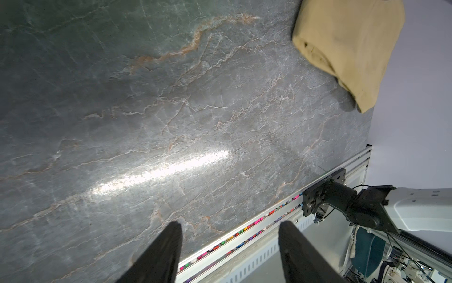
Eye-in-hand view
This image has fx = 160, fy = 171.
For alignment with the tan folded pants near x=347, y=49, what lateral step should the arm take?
Right: 23.5 centimeters
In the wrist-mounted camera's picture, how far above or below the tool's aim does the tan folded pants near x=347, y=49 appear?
Up: 9.5 centimeters
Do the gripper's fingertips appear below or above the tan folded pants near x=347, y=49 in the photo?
Below
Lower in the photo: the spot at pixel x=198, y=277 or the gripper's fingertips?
The spot at pixel x=198, y=277
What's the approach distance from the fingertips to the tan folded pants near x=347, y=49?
28.6 centimeters
